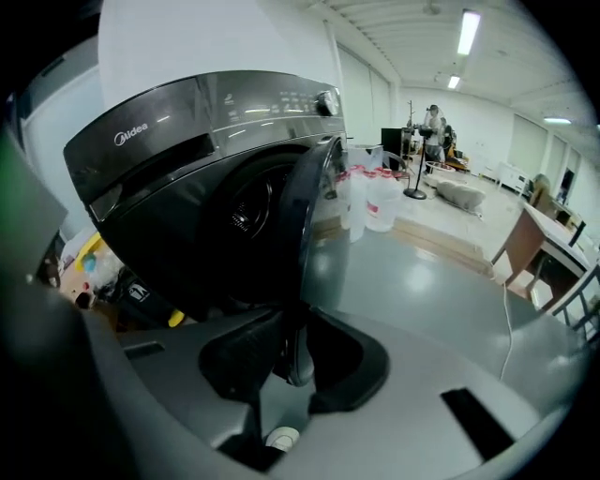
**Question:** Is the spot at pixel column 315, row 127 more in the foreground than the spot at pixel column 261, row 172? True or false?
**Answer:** False.

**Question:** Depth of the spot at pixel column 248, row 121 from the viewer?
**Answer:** 18.1 cm.

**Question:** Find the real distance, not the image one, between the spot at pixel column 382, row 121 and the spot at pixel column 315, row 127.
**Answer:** 468.6 cm.

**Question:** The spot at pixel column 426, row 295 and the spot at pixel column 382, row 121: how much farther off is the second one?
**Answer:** 238.0 cm.

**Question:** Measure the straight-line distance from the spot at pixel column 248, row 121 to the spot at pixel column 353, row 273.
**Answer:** 85.5 cm.

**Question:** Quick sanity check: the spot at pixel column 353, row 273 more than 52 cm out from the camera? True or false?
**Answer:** True.

